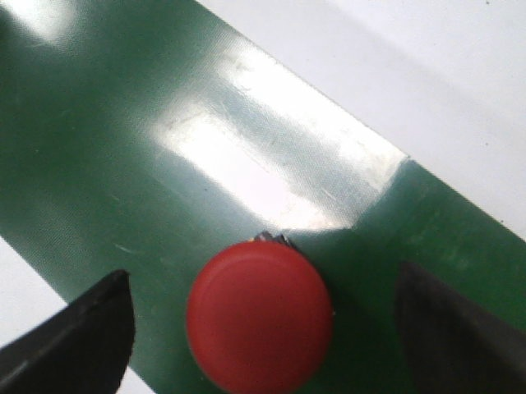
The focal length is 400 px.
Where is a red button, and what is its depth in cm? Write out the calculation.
Pixel: (260, 309)
Edge pixels: (186, 317), (331, 317)
Apparent span = 331 − 186 = 145 px
Actual span ≈ 4.5 cm
Depth = focal length × actual span ÷ apparent span = 400 × 4.5 ÷ 145 = 12.4 cm
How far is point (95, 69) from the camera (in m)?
0.204
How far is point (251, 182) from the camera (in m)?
0.184
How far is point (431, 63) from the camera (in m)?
0.255
